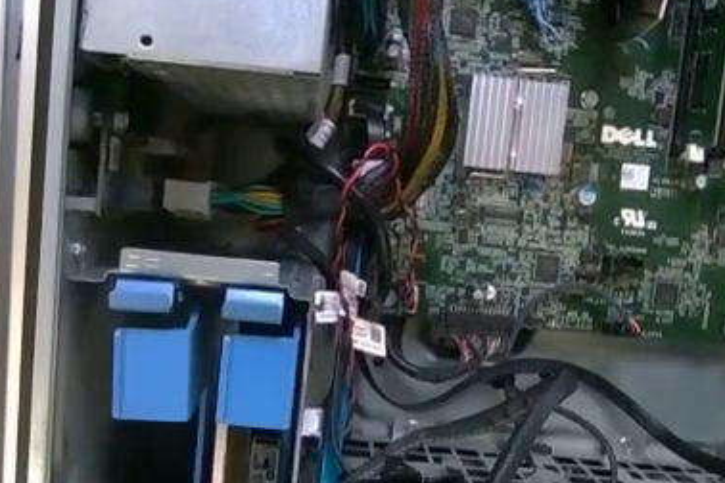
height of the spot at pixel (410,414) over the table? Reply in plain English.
It's 0.000 meters up.
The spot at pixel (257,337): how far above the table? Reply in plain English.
Its height is 0.149 meters.
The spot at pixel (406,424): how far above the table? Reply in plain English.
Its height is 0.000 meters.
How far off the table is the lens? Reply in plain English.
It's 0.360 meters up.
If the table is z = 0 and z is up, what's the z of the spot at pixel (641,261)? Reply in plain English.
It's 0.018 meters up.
